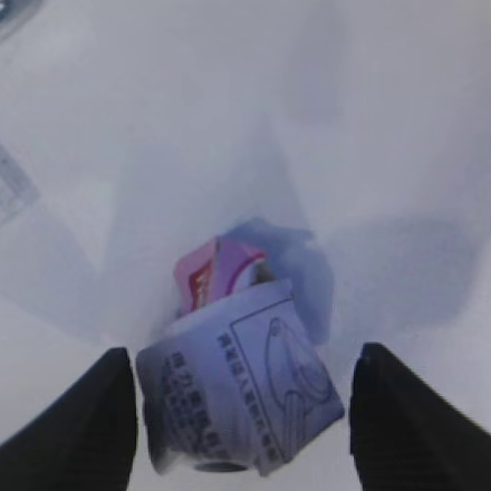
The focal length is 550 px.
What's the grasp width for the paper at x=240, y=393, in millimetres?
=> 38
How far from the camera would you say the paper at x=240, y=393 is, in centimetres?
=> 10.3
